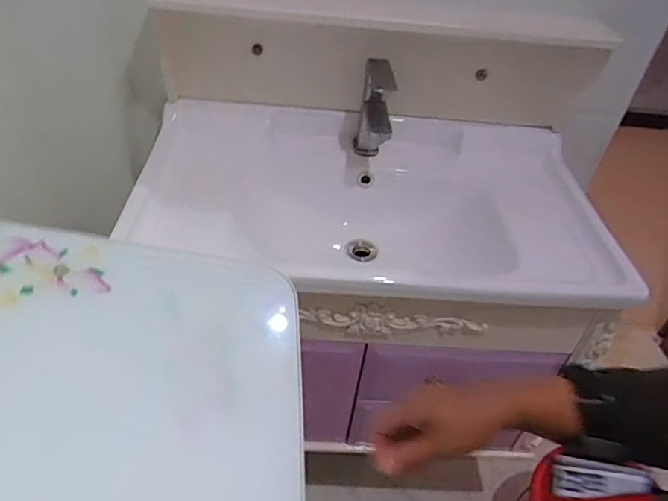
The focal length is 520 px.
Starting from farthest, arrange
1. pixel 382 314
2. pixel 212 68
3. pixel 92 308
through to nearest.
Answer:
pixel 212 68 → pixel 382 314 → pixel 92 308

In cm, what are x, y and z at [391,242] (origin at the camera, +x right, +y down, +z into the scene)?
(11.1, -1.5, 100.6)

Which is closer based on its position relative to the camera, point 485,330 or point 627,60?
point 485,330

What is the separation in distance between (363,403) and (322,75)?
624 millimetres

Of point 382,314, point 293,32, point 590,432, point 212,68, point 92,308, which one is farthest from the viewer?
point 212,68

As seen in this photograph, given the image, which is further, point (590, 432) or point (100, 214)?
point (100, 214)

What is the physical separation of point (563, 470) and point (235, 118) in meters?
0.81

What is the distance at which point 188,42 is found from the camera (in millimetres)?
906

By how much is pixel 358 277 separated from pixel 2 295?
0.44 meters

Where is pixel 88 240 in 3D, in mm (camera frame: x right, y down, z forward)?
(-298, -12, 631)

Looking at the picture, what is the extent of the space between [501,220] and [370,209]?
0.25 meters

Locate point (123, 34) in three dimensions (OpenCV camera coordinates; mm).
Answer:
(-352, -361, 867)

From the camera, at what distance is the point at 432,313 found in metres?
0.79

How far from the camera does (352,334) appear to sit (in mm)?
820

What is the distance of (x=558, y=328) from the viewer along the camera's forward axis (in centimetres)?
81.5

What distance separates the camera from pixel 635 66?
0.93 metres

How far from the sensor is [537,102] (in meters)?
1.01

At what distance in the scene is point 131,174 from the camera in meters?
1.04

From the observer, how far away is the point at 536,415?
41.3 centimetres

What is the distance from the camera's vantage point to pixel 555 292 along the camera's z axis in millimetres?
748

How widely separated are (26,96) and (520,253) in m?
0.91

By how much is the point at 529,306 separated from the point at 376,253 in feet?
1.08

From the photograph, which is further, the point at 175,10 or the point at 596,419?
the point at 175,10
